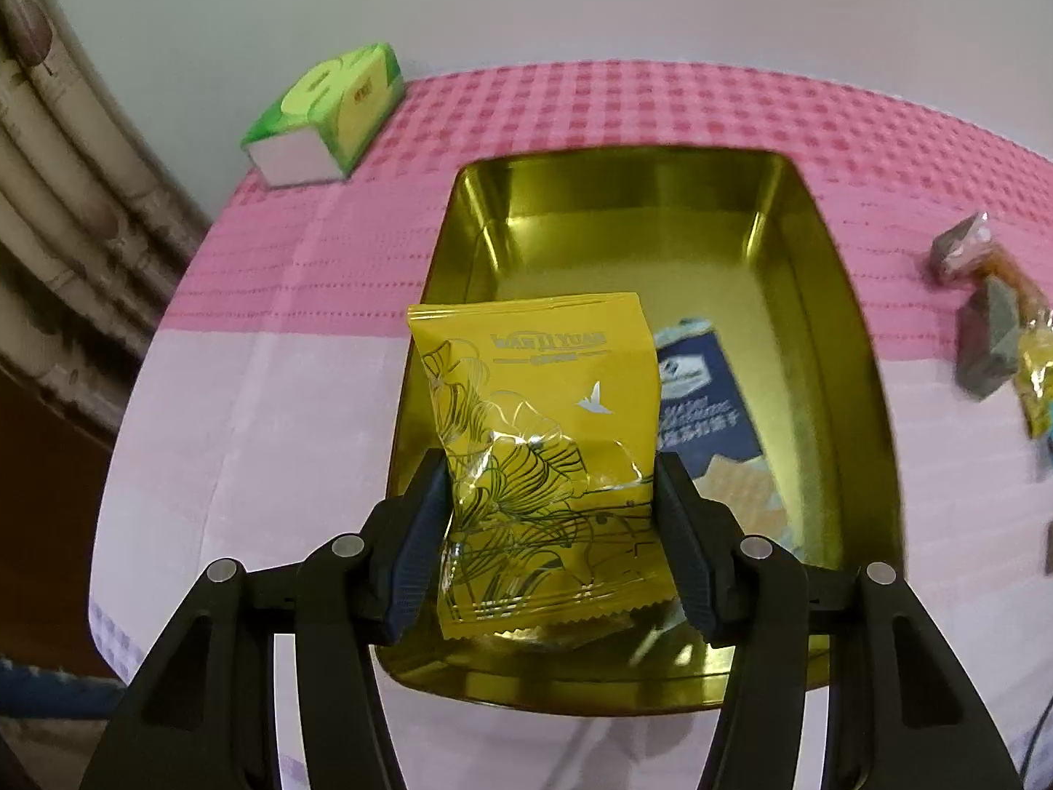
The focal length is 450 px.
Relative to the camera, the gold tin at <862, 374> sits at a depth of 14 cm.
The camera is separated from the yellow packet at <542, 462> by 10 cm.
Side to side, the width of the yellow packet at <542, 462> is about 5 cm.
